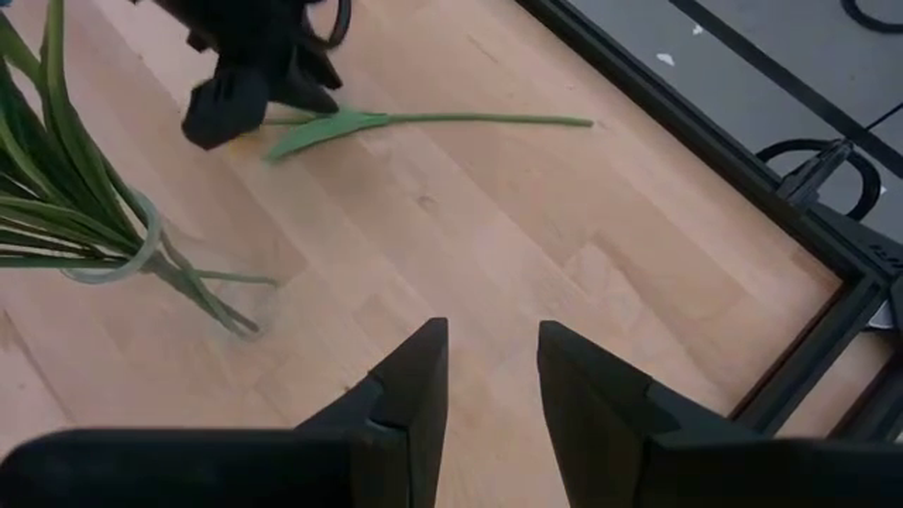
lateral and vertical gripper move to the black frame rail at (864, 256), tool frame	Right by 0.300 metres, down by 0.064 metres.
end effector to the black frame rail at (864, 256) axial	0.226 metres.
